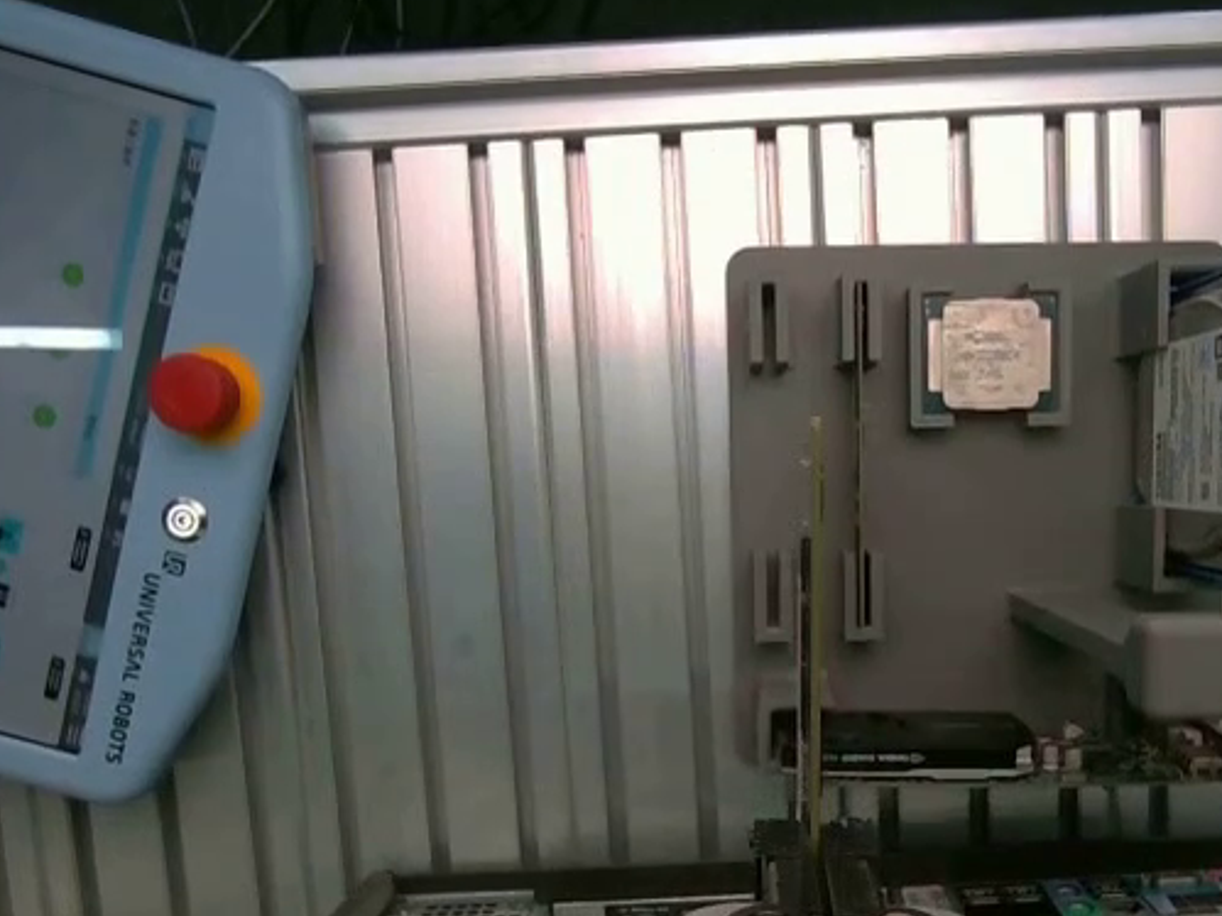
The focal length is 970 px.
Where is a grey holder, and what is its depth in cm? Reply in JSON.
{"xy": [944, 623], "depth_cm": 40.7}
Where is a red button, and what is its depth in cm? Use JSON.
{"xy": [199, 395], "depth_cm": 34.9}
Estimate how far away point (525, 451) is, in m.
0.41
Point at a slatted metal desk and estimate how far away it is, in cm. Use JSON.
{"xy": [576, 451], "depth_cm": 40.8}
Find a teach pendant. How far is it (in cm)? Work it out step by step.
Pixel: (89, 375)
Edges: (140, 35), (140, 792)
Apparent span = 792 - 35 = 757 px
Actual span ~ 29.3 cm
Depth = focal length * actual span / apparent span = 970 * 29.3 / 757 = 37.5 cm
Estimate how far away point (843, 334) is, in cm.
37.9
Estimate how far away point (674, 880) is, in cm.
40.9
